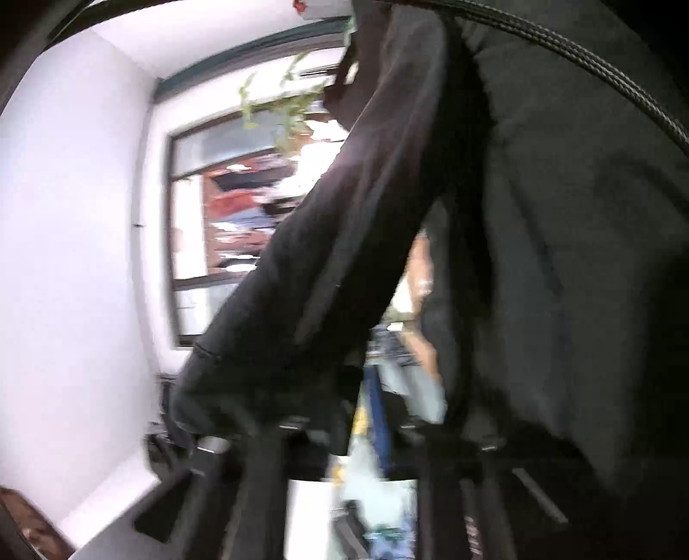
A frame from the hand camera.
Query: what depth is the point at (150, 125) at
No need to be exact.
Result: approx. 7 ft
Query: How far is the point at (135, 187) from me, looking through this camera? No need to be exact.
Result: approx. 7 ft
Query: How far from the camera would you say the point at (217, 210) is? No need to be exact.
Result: approx. 8 ft
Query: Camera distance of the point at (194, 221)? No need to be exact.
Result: approx. 8 ft
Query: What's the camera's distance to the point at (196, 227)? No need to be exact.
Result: approx. 8 ft
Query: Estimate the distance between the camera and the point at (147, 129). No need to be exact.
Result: approx. 7 ft
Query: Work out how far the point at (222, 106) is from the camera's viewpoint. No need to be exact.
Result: approx. 7 ft
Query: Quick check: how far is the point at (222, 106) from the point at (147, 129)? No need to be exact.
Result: approx. 3 ft
